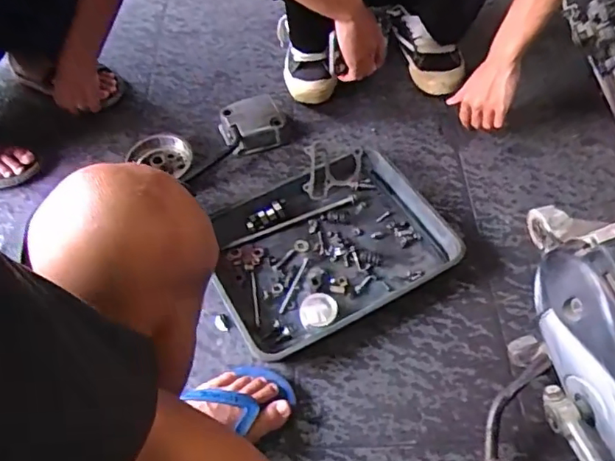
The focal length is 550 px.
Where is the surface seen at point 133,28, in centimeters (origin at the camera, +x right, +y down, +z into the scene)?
(-39.8, -46.2, 125.2)

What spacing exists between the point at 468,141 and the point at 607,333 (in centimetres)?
63.3

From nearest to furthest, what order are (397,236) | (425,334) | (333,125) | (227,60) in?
(425,334) → (397,236) → (333,125) → (227,60)

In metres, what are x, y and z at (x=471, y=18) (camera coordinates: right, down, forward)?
(0.306, -0.395, 1.033)

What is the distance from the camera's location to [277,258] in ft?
2.81

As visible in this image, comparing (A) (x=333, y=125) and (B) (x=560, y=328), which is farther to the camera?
(A) (x=333, y=125)

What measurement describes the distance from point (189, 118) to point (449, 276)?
0.57 metres

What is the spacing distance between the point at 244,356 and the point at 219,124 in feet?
1.50

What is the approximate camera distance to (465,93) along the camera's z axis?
93.9 cm

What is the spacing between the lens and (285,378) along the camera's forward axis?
751 millimetres

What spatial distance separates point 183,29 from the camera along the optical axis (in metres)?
1.24

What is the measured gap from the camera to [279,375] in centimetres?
75.0

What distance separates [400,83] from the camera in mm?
1082

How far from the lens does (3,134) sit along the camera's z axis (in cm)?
99.6

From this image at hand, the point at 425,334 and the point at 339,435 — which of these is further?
the point at 425,334

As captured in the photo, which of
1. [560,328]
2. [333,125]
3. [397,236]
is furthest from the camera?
[333,125]

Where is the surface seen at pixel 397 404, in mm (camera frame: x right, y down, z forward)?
(121, 234, 734)

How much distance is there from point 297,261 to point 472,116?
0.39 meters

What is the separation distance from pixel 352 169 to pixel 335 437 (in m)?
0.44

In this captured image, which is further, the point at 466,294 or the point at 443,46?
the point at 443,46

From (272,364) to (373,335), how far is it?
153 millimetres

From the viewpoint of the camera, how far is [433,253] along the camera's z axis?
0.85 meters

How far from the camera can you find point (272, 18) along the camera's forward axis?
1.22m
